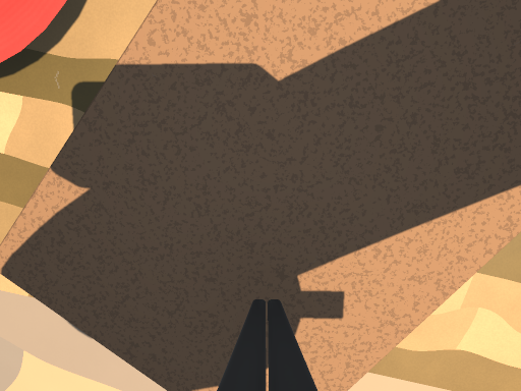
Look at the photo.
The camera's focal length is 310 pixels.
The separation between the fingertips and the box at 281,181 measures 4.1 centimeters.
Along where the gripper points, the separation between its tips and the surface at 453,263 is 0.5 centimeters.
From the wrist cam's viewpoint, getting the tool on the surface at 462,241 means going up.
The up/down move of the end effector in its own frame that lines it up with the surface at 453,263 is 1.4 centimeters up.
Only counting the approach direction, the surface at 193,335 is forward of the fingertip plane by 0.9 centimeters.
